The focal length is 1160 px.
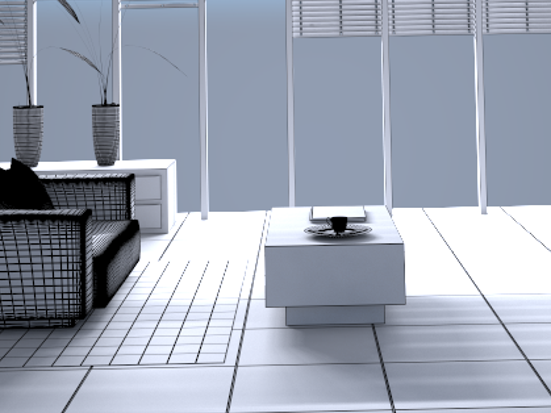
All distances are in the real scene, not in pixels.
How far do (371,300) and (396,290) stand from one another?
4.9 inches

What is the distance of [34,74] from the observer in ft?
28.8

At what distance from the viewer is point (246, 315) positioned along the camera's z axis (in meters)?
5.93

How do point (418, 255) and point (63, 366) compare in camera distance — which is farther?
point (418, 255)

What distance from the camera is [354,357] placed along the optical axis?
513 cm

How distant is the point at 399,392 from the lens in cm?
464

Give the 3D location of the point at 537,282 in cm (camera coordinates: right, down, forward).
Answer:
(142, 40, 647)

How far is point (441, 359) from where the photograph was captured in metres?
5.06

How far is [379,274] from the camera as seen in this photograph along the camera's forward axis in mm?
5541

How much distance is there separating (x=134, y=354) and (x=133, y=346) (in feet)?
0.42

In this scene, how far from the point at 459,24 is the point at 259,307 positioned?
3563 mm

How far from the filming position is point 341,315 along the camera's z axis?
18.6ft

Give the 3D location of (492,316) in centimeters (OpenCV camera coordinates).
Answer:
(104, 51, 576)

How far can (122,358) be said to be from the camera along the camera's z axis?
5.20 metres

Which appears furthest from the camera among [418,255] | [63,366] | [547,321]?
[418,255]

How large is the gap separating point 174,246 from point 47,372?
2.82 m

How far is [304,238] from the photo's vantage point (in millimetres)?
5699

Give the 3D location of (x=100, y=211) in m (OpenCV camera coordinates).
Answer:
(-1.02, 0.02, 6.95)

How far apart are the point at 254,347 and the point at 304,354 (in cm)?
25

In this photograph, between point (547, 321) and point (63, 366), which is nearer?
point (63, 366)

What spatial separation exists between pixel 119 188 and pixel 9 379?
2.13 meters

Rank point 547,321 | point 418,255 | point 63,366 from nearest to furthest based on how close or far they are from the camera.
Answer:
point 63,366 < point 547,321 < point 418,255
